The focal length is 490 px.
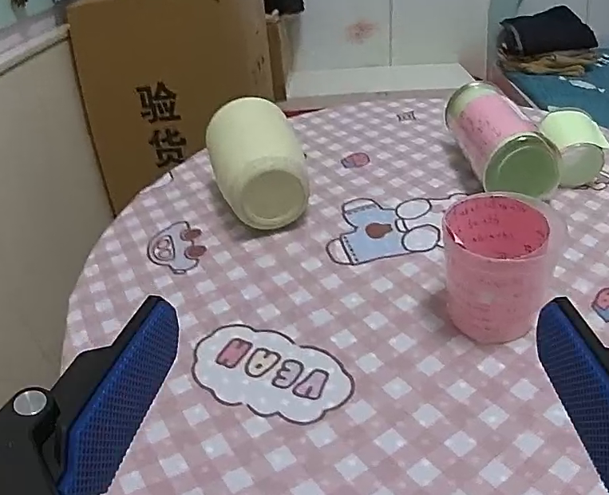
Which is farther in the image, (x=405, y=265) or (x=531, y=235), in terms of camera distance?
(x=405, y=265)

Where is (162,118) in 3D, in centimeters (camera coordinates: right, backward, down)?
(-35.2, -113.8, -30.3)

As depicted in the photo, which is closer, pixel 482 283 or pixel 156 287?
pixel 482 283

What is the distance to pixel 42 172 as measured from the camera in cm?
98.7

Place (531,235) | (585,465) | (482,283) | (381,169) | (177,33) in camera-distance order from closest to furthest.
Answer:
(585,465) → (482,283) → (531,235) → (381,169) → (177,33)

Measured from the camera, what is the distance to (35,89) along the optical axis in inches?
36.87

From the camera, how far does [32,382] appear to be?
0.92 m

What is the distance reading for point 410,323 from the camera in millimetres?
292

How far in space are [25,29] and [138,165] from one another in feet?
1.54

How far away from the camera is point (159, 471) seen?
22.5cm

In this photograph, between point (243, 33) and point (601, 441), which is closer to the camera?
point (601, 441)

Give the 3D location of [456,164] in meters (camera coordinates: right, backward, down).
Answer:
(0.143, -0.442, -0.077)

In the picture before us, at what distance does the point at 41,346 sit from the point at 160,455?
0.91 m

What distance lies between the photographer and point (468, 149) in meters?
0.39

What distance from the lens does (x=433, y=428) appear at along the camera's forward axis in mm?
231

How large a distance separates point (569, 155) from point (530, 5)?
5.008 feet

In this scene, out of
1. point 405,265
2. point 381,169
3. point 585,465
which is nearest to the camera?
point 585,465

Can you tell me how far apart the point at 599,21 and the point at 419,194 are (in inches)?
67.81

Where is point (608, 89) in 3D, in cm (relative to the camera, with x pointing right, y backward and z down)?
(95.0, -126.7, -46.8)

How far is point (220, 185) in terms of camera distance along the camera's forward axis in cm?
37.5

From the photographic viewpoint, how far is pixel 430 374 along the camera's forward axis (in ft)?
0.85

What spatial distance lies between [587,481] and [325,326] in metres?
0.18

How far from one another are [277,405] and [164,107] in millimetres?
1010
